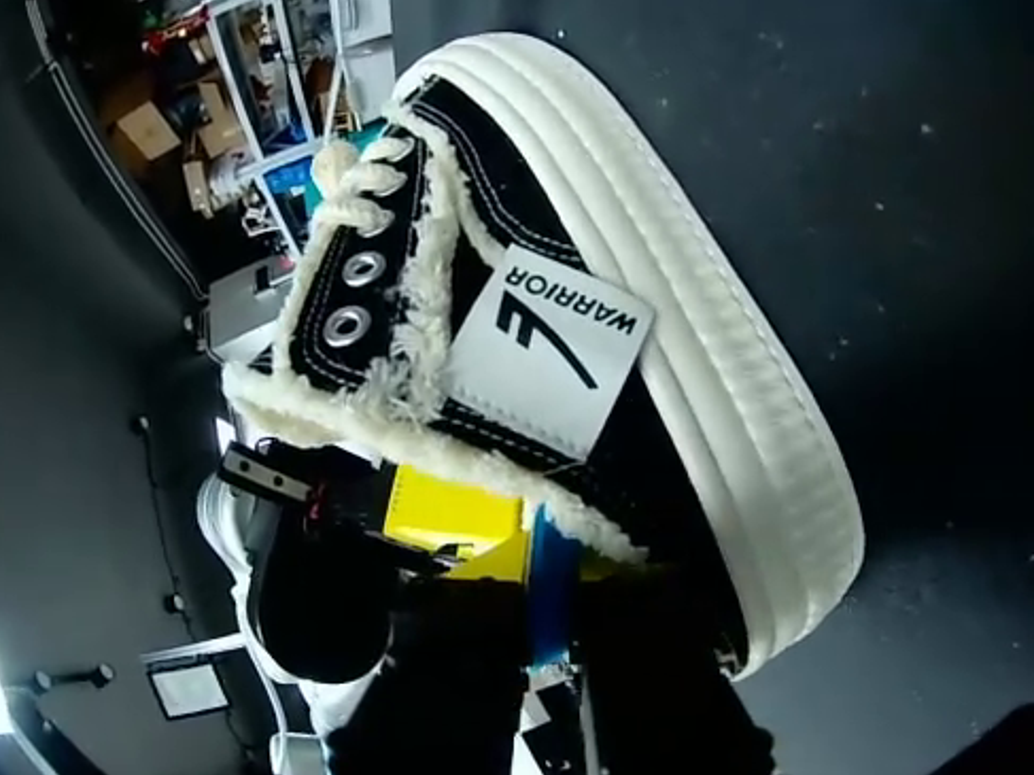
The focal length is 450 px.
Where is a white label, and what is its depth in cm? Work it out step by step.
Location: (548, 340)
Edges: (507, 427), (582, 272)
Apparent size = sqrt((582 - 507)^2 + (427 - 272)^2) = 172 px
Real size: about 3.4 cm
Distance = focal length * real size / apparent size = 450 * 3.4 / 172 = 8.9 cm
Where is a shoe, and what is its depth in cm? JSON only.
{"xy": [714, 476], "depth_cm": 7.6}
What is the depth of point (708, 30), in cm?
7.2
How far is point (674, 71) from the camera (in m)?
0.088
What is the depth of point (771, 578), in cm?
6.8
